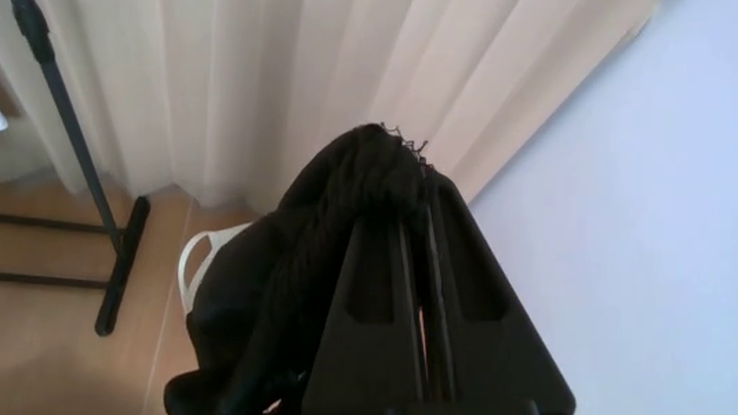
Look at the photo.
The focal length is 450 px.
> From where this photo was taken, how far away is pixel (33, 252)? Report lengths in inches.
48.1 inches
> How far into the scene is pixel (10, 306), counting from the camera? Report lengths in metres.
1.144 metres
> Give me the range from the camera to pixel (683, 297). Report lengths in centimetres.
70.1 centimetres
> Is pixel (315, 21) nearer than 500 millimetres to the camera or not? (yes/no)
no
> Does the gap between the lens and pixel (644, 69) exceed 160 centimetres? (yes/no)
no
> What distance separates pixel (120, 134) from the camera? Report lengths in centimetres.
109.9 centimetres
